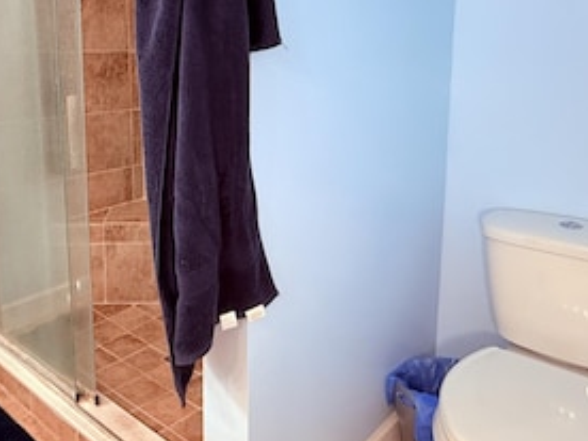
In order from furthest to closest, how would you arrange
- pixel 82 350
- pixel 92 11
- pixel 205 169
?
1. pixel 92 11
2. pixel 82 350
3. pixel 205 169

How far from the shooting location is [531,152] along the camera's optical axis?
160cm

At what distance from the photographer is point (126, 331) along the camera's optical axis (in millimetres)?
2213

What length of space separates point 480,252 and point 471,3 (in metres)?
0.75

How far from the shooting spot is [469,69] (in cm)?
163

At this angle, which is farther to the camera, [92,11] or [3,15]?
[92,11]

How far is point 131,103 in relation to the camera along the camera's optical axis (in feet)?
8.07

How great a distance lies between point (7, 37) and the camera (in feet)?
5.33

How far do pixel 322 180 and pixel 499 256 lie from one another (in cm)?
61

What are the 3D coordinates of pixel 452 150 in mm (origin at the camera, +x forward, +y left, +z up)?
(1717, -478, 236)

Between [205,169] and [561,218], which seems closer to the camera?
[205,169]

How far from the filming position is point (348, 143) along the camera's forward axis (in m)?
1.26

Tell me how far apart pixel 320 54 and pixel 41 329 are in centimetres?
138

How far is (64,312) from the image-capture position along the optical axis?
173cm

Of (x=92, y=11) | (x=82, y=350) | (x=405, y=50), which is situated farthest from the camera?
(x=92, y=11)

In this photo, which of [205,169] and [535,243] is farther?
[535,243]

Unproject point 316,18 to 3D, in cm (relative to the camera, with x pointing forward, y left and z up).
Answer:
(108, -4, 43)

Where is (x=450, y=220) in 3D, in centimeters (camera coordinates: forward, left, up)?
(179, -48, 2)

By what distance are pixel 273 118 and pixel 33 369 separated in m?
1.37

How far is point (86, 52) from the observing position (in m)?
2.19

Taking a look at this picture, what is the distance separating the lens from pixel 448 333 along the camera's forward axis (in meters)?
1.90

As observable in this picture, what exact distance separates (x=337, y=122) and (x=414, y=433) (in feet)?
2.99

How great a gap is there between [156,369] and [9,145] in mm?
969
